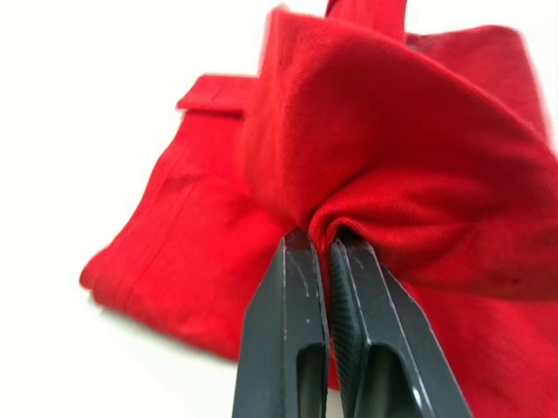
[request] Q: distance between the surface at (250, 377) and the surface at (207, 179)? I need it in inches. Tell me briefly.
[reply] The surface at (207, 179) lies at a distance from the surface at (250, 377) of about 4.7 inches.
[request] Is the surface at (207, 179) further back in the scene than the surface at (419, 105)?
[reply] yes
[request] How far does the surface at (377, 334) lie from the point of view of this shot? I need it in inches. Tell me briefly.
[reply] From where the picture was taken, the surface at (377, 334) is about 2.3 inches away.
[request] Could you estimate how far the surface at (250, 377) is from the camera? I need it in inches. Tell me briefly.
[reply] The depth of the surface at (250, 377) is 2.1 inches.
